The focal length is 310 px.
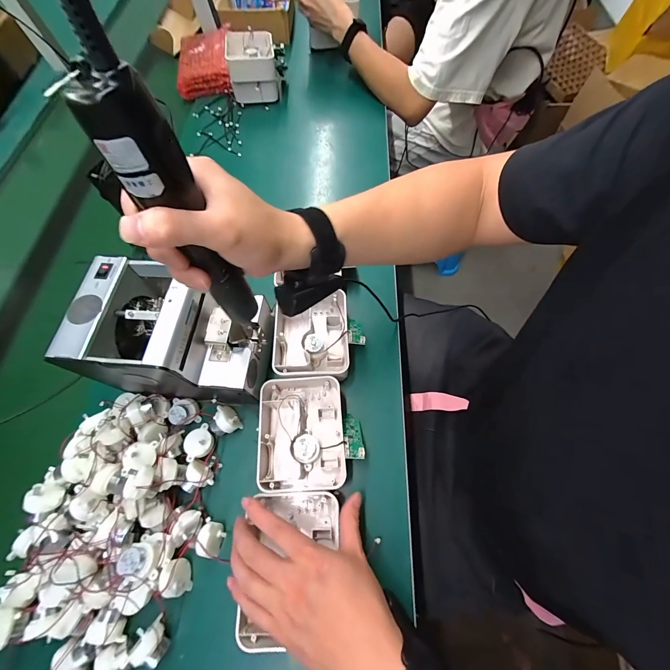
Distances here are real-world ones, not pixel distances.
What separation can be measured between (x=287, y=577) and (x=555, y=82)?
1850 mm

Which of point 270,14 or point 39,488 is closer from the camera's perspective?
point 39,488

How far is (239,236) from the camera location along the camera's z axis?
20.5cm

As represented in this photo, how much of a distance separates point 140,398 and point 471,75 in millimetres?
818

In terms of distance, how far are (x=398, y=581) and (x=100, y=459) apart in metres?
0.343

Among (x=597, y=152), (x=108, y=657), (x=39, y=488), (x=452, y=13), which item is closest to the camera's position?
(x=597, y=152)

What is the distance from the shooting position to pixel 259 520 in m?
0.291

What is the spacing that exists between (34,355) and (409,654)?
0.745 metres

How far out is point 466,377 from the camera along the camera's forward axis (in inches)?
20.14

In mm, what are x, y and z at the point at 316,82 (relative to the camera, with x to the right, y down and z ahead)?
(-45, -611, 737)

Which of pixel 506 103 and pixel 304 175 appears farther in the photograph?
pixel 506 103

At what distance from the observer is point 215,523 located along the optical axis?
1.118 feet

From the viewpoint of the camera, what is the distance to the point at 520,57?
65.7 cm

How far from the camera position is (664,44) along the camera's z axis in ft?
3.377

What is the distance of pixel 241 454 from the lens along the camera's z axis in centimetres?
39.2

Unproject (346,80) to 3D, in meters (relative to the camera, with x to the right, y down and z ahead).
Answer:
(0.028, -0.603, 0.723)

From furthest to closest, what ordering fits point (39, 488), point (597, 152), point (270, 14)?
point (270, 14) → point (39, 488) → point (597, 152)

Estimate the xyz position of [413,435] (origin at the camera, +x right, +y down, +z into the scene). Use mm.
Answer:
(135, 174, 526)

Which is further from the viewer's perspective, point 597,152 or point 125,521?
point 125,521

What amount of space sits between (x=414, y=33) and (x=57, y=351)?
1.414 metres

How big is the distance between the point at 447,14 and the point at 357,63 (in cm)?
18.7

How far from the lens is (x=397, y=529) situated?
1.133ft

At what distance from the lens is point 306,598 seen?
250mm
